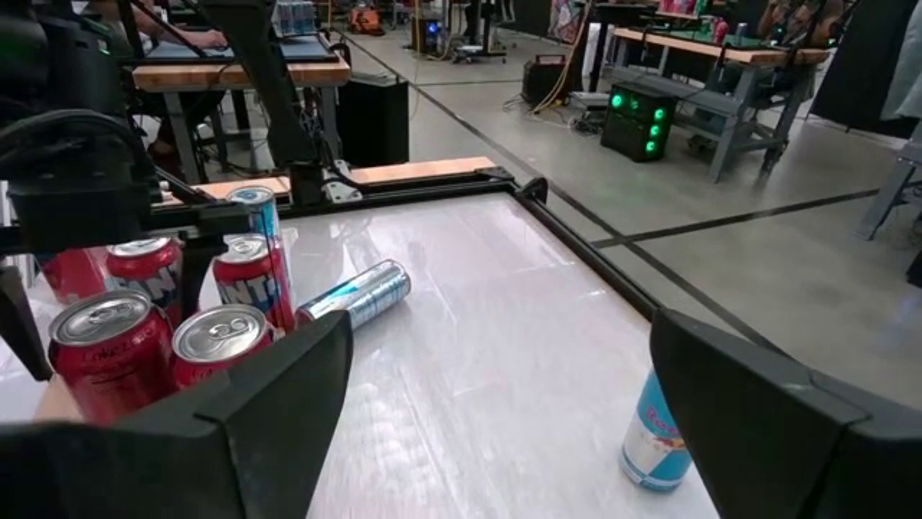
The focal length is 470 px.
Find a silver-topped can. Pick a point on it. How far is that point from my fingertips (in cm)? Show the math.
Where the fingertips would meet: at (504, 338), depth ≈ 10.9 cm
Silver-topped can: at (379, 287), depth ≈ 54.1 cm
Ahead = object depth - fingertip depth = 54.1 - 10.9 = 43.2 cm
Right of the fingertips ≈ -10.2 cm
Down from the fingertips ≈ 1.5 cm
Total distance = √(ahead² + right² + down²) = √(43.2² + (-10.2)² + 1.5²) = 44.4 cm
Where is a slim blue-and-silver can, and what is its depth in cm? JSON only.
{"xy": [654, 453], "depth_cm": 36.6}
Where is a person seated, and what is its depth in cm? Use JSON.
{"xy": [199, 101], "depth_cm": 207.2}
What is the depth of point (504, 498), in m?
0.381
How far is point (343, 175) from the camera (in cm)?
84.6
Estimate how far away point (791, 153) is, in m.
4.181
